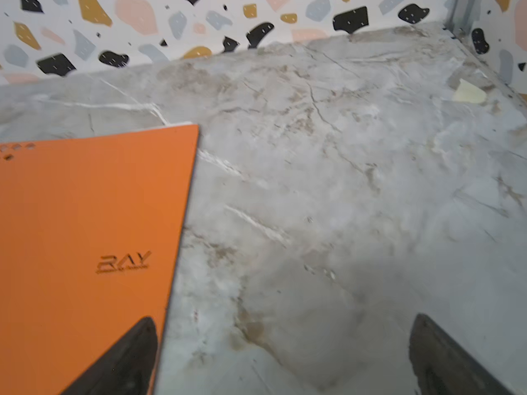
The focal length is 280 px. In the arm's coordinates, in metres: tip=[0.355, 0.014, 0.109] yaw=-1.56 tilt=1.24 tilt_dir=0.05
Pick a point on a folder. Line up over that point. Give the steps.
Folder: pixel (34, 247)
Where the gripper would land: (300, 381)
Offset right in the picture ~ -0.225 m
Offset up in the picture ~ 0.095 m
Picture right, in the arm's axes = (cos(yaw), sin(yaw)) = (cos(-1.56), sin(-1.56)) = (0.011, -1.000)
Picture up, in the arm's axes = (-sin(yaw), cos(yaw)) = (1.000, 0.011)
Move = offset right * picture right + offset up * picture up = -0.225 * (0.011, -1.000) + 0.095 * (1.000, 0.011) = (0.093, 0.226) m
New position = tip + move = (0.355, 0.014) + (0.093, 0.226) = (0.448, 0.240) m
Distance to move = sqrt(0.093**2 + 0.226**2) = 0.244 m
Already lined up (within 0.02 m)? 0.244 >= 0.02, so no
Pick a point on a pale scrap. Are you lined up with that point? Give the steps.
Pale scrap: pixel (469, 92)
Where the gripper would land: (300, 381)
Offset right in the picture ~ 0.199 m
Offset up in the picture ~ 0.236 m
Picture right, in the arm's axes = (cos(yaw), sin(yaw)) = (cos(-1.56), sin(-1.56)) = (0.011, -1.000)
Picture up, in the arm's axes = (-sin(yaw), cos(yaw)) = (1.000, 0.011)
Move = offset right * picture right + offset up * picture up = 0.199 * (0.011, -1.000) + 0.236 * (1.000, 0.011) = (0.238, -0.196) m
New position = tip + move = (0.355, 0.014) + (0.238, -0.196) = (0.593, -0.182) m
Distance to move = sqrt(0.238**2 + (-0.196)**2) = 0.308 m
Lined up (within 0.02 m)? 0.308 >= 0.02, so no
